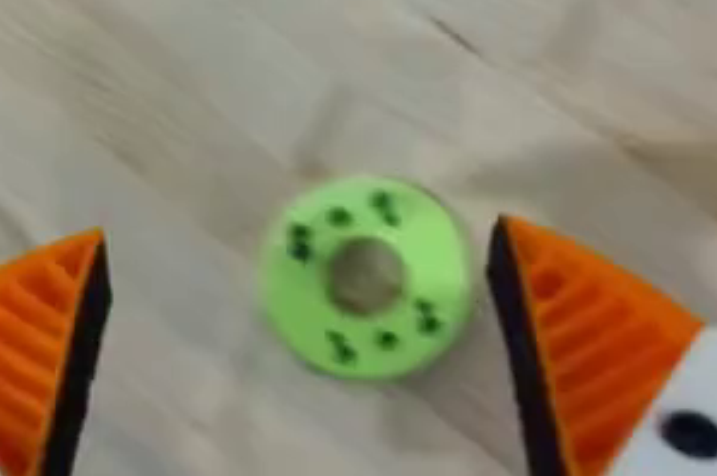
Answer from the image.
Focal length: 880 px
Give me the range from the camera to the green disc near <366, 260>. (Unit: millimetres) Just the number.
Answer: 391
Not the length, the width: how wide is the green disc near <366, 260>? (Unit: millimetres) Just the number.
Answer: 89
